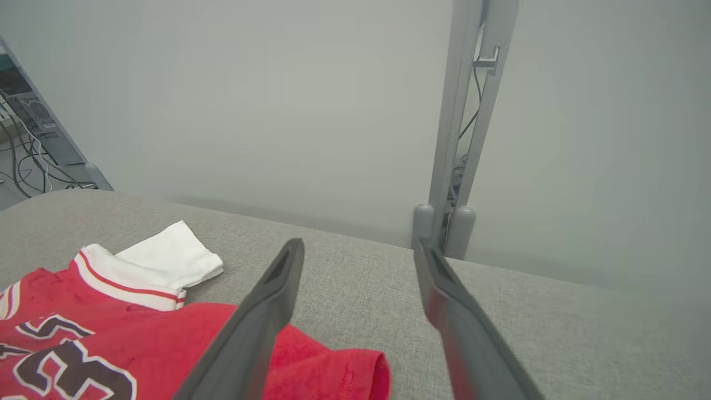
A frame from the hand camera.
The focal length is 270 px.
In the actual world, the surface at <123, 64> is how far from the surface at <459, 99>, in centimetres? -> 62 centimetres
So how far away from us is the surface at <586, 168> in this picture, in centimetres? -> 38 centimetres
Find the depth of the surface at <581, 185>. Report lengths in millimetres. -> 392 millimetres
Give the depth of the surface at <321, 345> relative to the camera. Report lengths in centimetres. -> 19 centimetres
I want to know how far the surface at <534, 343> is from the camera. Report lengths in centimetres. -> 19 centimetres
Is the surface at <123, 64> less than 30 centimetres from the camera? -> no
